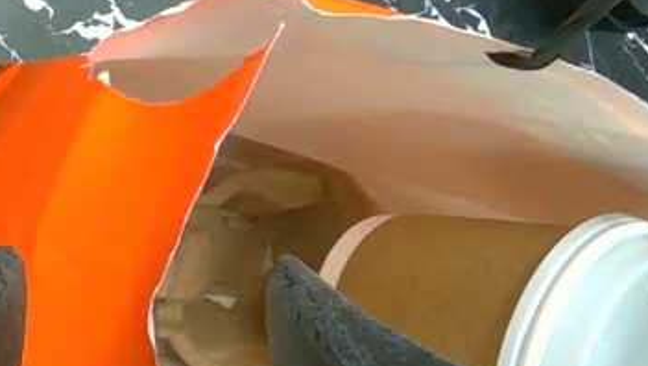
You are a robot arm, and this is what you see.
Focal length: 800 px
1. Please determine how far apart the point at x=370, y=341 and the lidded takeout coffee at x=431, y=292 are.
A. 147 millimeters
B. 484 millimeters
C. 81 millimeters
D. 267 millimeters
A
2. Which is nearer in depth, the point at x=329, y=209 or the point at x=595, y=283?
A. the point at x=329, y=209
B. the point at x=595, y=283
B
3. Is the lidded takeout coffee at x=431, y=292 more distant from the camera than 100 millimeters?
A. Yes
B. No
A
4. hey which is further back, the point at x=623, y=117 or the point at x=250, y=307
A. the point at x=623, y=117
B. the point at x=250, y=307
B
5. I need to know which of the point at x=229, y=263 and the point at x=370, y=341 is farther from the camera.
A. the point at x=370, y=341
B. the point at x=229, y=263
B
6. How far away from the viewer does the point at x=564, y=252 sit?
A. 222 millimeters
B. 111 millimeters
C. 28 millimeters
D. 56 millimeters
A
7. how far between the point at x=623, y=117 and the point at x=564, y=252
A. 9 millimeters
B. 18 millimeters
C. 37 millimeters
C
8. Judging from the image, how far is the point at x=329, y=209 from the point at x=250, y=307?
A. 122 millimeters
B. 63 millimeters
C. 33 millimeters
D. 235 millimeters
B
